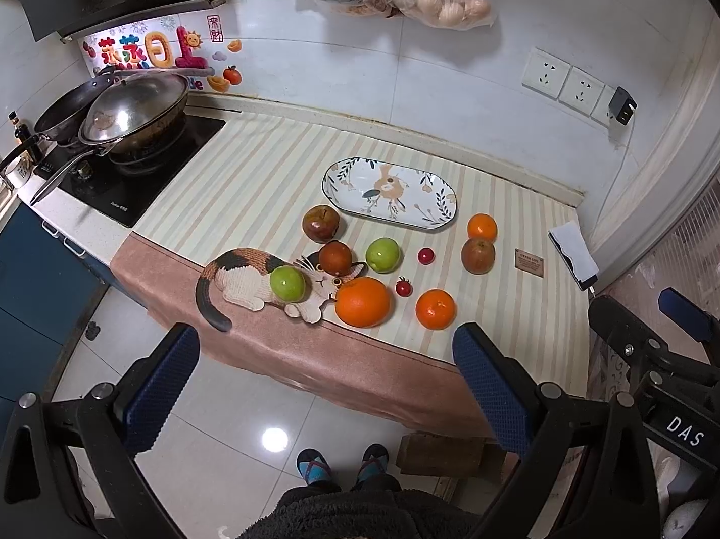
Which would need the larger protective sleeve, the plate at pixel 363,186 or the apple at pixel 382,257?
the plate
Could the robot's hand more easily wrap fully around the plate at pixel 363,186 than around the apple?
no
